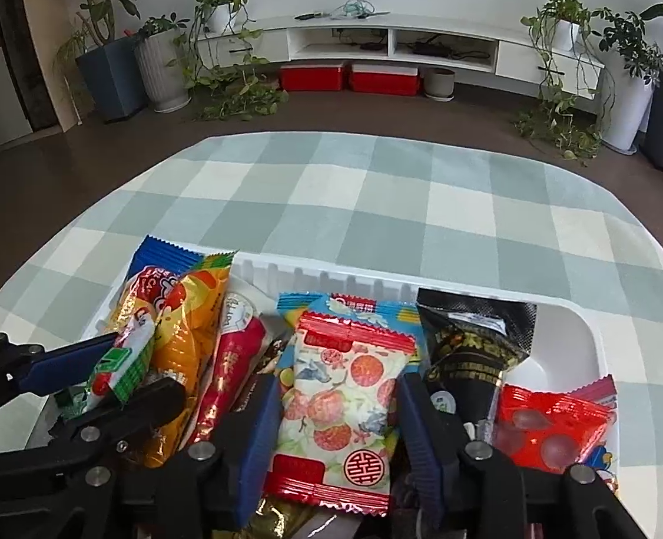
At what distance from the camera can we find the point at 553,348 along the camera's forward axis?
0.160 meters

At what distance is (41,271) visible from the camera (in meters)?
0.249

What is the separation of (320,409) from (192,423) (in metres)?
0.057

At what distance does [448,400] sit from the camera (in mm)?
104

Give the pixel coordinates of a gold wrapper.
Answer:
(261, 537)

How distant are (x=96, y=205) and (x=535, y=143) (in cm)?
154.7

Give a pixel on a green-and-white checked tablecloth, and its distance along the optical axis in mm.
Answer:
(396,189), 276 mm

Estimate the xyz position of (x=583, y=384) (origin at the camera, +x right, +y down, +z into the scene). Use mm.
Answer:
(121, 53, 136)

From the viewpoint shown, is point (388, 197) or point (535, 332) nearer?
point (535, 332)

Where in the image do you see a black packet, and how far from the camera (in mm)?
[477,347], 115 mm

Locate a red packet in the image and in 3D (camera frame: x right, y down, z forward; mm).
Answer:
(554, 425), at (83, 57, 106)

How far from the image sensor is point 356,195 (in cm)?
27.4

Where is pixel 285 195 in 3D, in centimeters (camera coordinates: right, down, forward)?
(-3.7, -5.8, 28.1)

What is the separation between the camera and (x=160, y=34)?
143.3 cm

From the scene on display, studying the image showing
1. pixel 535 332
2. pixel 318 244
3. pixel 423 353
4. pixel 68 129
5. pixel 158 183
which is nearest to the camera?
pixel 423 353

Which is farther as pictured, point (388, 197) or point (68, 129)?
point (68, 129)

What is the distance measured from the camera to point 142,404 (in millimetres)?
109

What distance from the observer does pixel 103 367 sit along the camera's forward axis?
103mm

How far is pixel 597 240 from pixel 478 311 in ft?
0.606

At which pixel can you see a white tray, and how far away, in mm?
(572, 336), 152 mm

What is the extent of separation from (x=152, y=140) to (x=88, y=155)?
1.521 ft

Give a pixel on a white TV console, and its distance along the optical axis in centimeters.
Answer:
[396, 42], 148.2 centimeters

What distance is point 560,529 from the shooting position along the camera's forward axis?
0.158 feet
